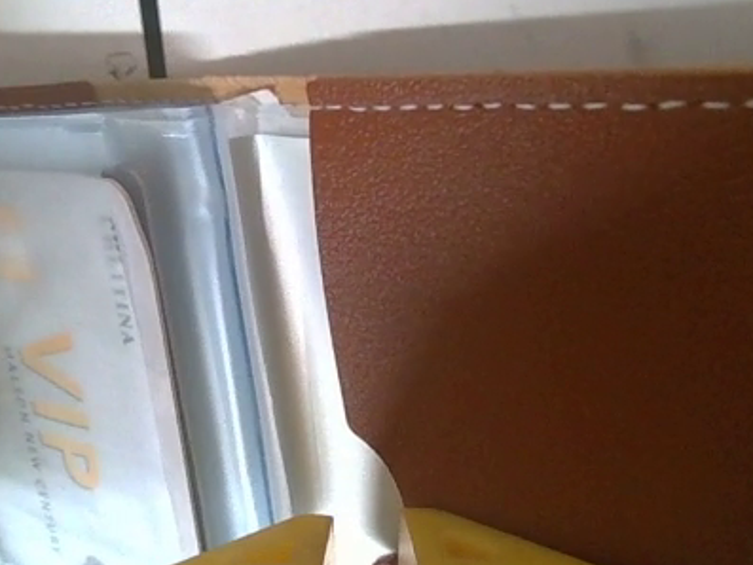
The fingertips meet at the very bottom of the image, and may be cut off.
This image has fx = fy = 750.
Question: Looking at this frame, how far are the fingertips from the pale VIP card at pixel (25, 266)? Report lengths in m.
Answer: ~0.061 m

